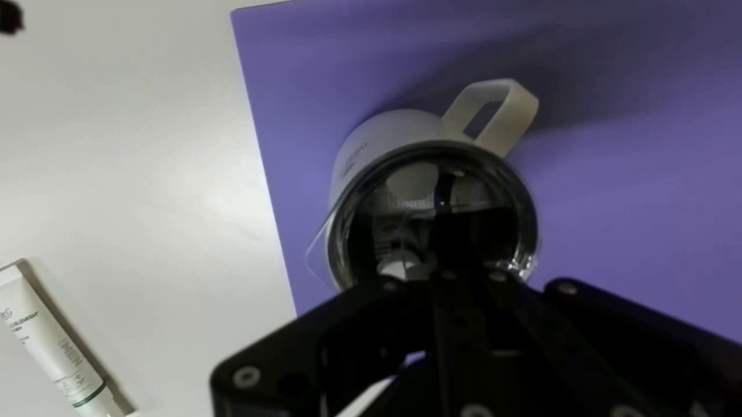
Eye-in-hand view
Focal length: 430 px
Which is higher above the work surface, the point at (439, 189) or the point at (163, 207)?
The point at (439, 189).
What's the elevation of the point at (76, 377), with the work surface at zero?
0.016 meters.
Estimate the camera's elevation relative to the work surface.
0.257 meters.
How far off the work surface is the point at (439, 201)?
0.100 meters.
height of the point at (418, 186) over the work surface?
0.099 meters.
